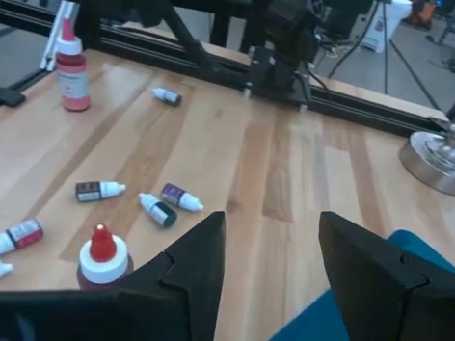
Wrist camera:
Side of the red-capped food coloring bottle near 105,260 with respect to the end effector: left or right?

left

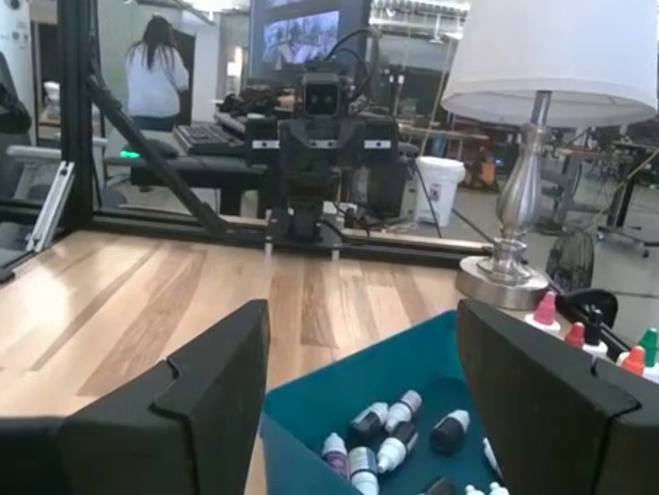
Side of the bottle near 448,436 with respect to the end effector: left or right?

right

